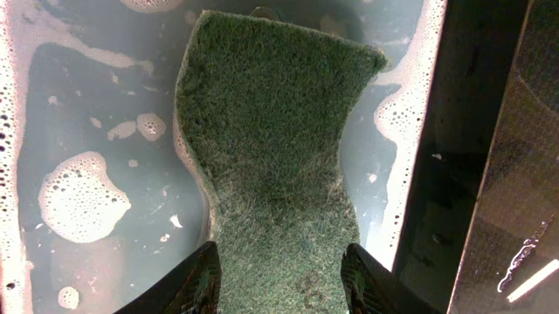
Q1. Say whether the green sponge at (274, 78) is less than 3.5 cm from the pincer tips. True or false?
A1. false

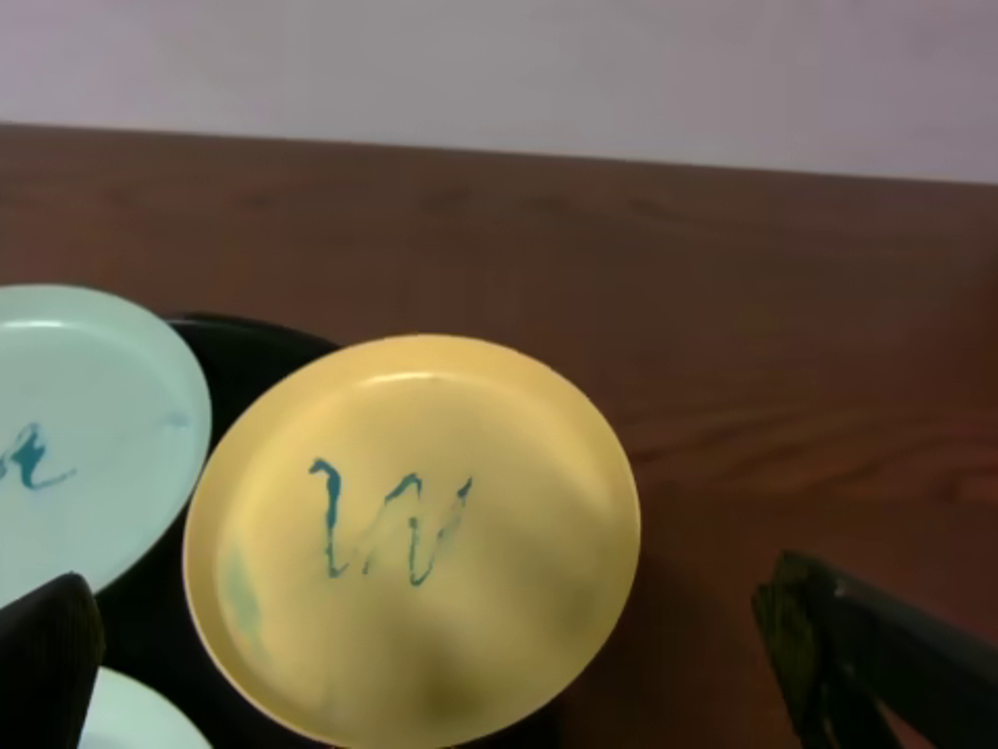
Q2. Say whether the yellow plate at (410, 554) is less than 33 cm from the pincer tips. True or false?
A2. true

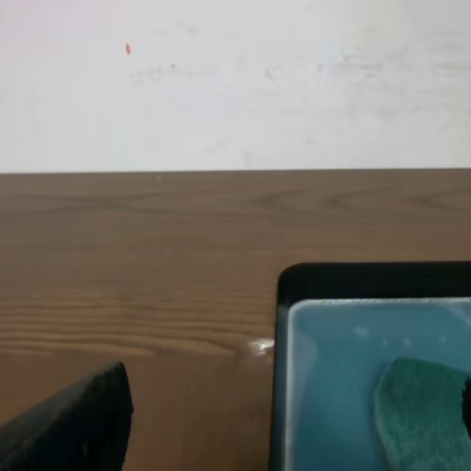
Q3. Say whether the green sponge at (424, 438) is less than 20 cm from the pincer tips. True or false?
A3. true

